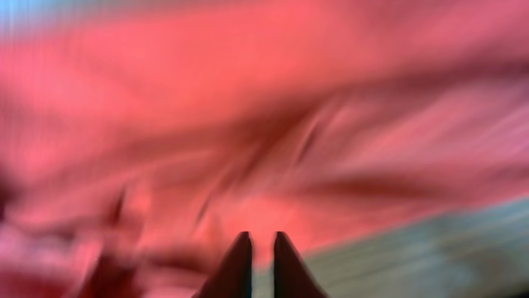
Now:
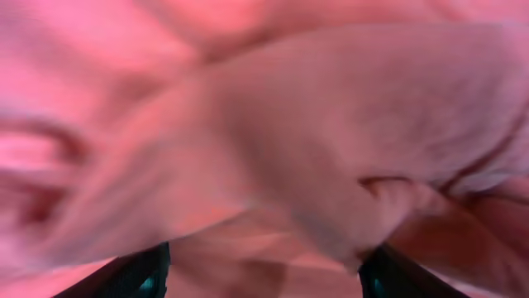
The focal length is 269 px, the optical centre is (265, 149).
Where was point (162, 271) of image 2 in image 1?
on the gripper
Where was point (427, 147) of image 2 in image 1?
out of view
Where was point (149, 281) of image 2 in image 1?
on the gripper
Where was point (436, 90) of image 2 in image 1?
out of view
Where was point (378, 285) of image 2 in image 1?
on the gripper
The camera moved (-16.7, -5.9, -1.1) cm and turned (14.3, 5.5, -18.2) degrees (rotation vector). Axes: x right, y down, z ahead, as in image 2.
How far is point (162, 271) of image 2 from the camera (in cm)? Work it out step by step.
Same point in image 1: it moves with the camera, so can't triangulate
Depth ≈ 9.1 cm
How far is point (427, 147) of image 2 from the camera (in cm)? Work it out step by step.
Same point in image 1: out of view, so can't triangulate
Depth ≈ 10.7 cm
